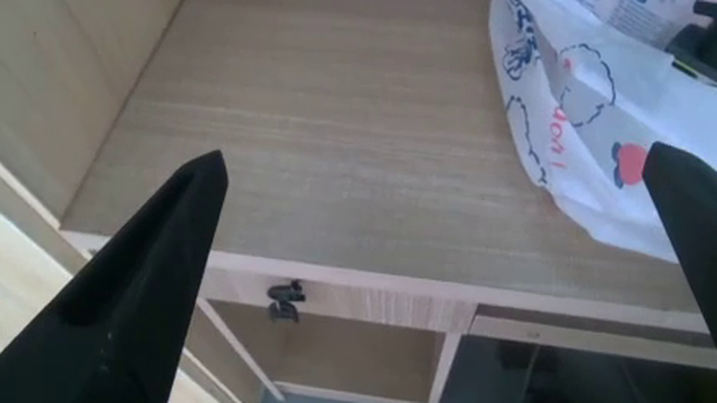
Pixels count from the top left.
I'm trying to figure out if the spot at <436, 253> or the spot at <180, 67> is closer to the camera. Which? the spot at <436, 253>
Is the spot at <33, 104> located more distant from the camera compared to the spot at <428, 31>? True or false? false
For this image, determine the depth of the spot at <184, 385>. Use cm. approximately 74 centimeters
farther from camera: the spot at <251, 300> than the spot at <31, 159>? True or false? true
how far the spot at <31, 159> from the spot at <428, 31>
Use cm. approximately 34 centimeters
